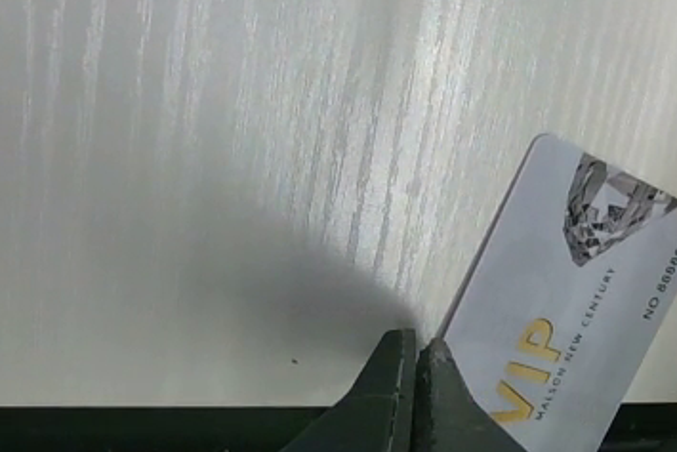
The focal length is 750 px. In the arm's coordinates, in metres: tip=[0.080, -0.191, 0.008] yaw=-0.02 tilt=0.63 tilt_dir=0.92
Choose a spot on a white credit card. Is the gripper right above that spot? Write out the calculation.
White credit card: at (590, 248)
Going straight down, the gripper lands at: (406, 349)
Error right in the image ≈ 0.043 m
Error up in the image ≈ 0.016 m
Image right, in the arm's axes = (cos(yaw), sin(yaw)) = (cos(-0.02), sin(-0.02)) = (1.000, -0.020)
Image up, in the arm's axes = (-sin(yaw), cos(yaw)) = (0.020, 1.000)
Move = error right × image right + error up × image up = 0.043 × (1.000, -0.020) + 0.016 × (0.020, 1.000) = (0.043, 0.015) m
Goal = tip + move = (0.080, -0.191) + (0.043, 0.015) = (0.123, -0.176) m
Distance to move = √(0.043² + 0.015²) = 0.046 m
Lined up (within 0.02 m)? 0.046 ≥ 0.02, so no
